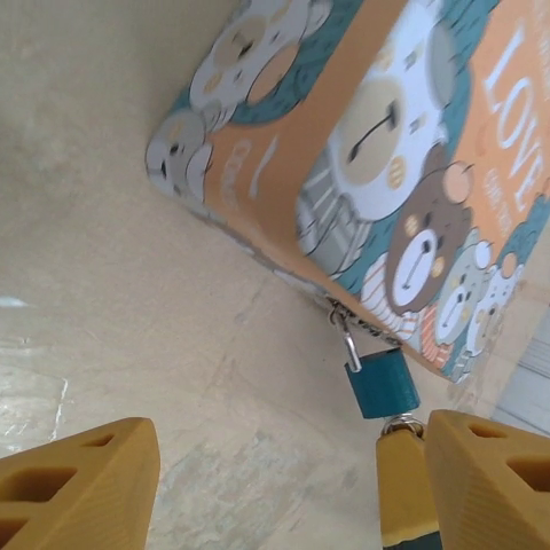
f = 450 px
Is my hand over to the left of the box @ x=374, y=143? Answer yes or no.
yes
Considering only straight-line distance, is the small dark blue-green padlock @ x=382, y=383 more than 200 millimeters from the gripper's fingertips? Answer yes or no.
no
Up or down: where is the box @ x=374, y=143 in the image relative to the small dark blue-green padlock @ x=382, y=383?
up
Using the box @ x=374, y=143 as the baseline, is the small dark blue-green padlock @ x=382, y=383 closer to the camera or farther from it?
farther
